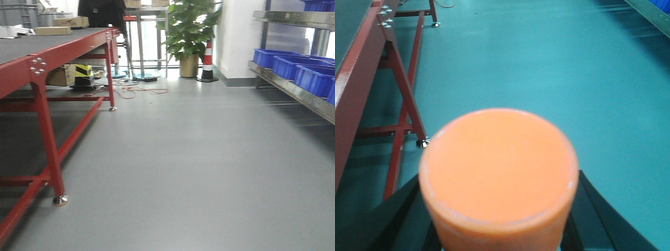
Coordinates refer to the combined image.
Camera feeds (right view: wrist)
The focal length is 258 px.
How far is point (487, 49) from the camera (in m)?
1.95
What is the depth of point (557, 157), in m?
0.09
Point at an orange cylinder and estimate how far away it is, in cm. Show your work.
Location: (498, 167)
Endpoints: (419, 179), (578, 179)
Size in pixels = 578 - 419 = 159 px
True size ≈ 5.3 cm
Distance from the camera = focal length · true size / size in pixels = 258 · 5.3 / 159 = 8.6 cm
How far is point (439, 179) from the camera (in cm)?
8.6
